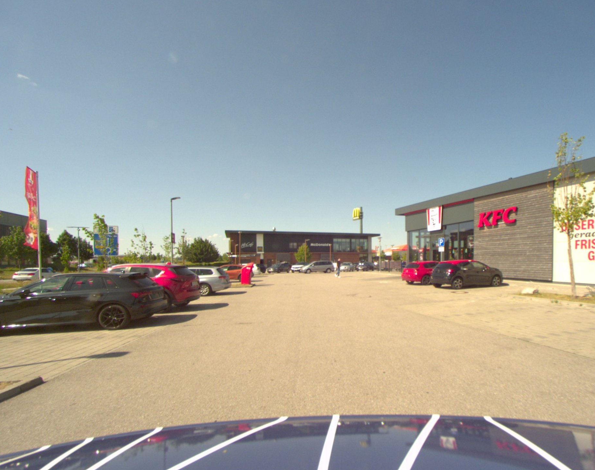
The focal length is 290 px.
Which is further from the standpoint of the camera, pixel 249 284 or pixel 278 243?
pixel 278 243

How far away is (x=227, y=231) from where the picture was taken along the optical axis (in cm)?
7327

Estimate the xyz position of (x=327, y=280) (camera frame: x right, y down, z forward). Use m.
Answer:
(2.54, 3.78, 23.61)

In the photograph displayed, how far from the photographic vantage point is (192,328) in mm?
7995

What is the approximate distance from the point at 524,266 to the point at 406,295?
8.62 meters

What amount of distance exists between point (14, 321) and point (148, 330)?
8.66ft

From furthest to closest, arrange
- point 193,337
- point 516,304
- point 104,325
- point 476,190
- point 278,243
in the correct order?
point 278,243 > point 476,190 > point 516,304 > point 104,325 > point 193,337

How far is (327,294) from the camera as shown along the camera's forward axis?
14366 millimetres

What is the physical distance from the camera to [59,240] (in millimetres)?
74830

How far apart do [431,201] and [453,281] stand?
473 inches

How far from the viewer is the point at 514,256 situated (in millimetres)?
16067

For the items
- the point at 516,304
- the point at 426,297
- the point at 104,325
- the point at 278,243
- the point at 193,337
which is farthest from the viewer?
the point at 278,243

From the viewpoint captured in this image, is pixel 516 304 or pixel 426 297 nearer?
pixel 516 304

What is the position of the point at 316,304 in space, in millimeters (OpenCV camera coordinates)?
(795, 2767, 11504)

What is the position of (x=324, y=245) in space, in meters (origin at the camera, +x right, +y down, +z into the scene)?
(7.84, 3.18, 79.60)

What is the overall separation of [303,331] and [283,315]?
2381 mm

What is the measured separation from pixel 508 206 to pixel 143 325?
766 inches

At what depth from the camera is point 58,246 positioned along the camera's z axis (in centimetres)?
6434

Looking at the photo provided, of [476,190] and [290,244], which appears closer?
[476,190]

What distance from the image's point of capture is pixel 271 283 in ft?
75.9

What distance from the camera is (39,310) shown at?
24.4ft

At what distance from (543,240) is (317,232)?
63.6 metres

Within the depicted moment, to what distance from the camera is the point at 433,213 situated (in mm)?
23702
